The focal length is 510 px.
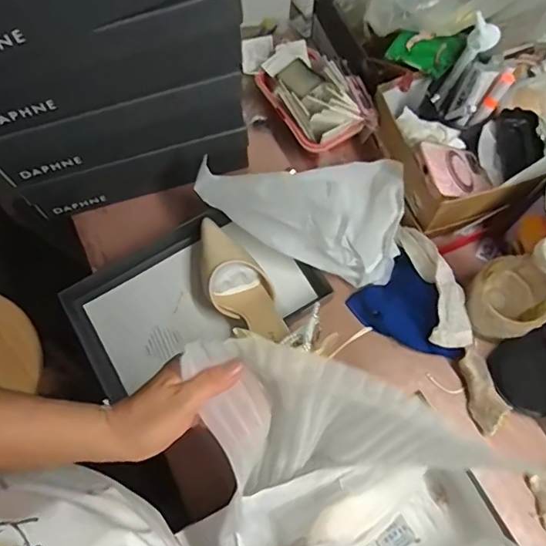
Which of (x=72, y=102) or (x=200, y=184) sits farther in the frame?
(x=200, y=184)

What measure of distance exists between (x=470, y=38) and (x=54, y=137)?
0.512 m

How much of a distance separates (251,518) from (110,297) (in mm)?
347

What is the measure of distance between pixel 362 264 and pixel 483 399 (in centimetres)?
21.2

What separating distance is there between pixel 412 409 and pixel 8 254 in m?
1.481

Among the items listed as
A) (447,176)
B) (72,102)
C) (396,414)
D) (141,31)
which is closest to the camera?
(396,414)

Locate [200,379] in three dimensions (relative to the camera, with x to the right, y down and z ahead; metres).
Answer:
(-0.057, 0.085, 0.404)

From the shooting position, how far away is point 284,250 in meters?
0.641

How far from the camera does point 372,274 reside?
652mm

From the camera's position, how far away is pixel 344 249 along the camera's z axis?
2.040 ft

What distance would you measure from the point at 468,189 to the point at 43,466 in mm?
534

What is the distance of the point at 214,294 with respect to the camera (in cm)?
65.5

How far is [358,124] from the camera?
696mm

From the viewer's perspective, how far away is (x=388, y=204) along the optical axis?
0.627 meters

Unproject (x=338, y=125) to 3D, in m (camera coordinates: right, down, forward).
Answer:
(0.087, -0.194, 0.674)

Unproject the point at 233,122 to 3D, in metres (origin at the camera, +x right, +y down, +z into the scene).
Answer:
(-0.051, -0.192, 0.651)

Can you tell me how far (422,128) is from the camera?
0.642 m

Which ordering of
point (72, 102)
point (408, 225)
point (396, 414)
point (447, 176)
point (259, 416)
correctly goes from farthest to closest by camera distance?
point (408, 225)
point (447, 176)
point (72, 102)
point (259, 416)
point (396, 414)

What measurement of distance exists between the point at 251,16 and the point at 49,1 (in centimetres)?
39.7

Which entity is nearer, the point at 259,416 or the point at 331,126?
the point at 259,416

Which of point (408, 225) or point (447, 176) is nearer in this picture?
point (447, 176)

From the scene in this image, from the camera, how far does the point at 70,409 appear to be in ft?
1.275

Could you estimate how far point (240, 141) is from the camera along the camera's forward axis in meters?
0.682
